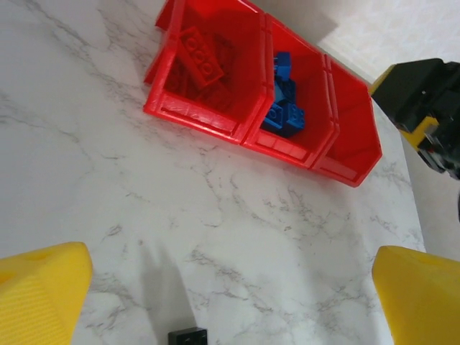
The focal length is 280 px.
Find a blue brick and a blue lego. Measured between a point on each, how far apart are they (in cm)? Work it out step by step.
Blue brick: at (283, 65), depth ≈ 40.8 cm
Blue lego: at (295, 115), depth ≈ 39.6 cm
Gap in the image plane ≈ 7.7 cm
Depth gap = 40.8 − 39.6 = 1.2 cm
Straight-line distance = √(gap in the image plane² + depth gap²) = √(7.7² + 1.2²) = 7.8 cm
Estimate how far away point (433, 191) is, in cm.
66.0
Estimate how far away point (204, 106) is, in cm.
30.8
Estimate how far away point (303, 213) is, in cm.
41.4
